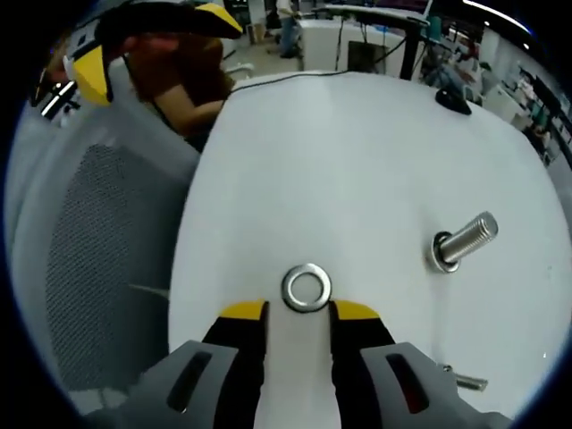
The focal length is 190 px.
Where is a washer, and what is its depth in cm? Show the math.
Position in the image: (298, 306)
Endpoints: (281, 287), (331, 287)
Size in pixels = 331 - 281 = 50 px
Physical size: about 3.5 cm
Distance from the camera = focal length * physical size / size in pixels = 190 * 3.5 / 50 = 13.3 cm
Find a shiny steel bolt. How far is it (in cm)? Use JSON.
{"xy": [450, 248], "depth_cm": 10.5}
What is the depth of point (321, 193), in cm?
16.6
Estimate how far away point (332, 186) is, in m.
0.169
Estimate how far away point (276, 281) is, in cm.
13.4
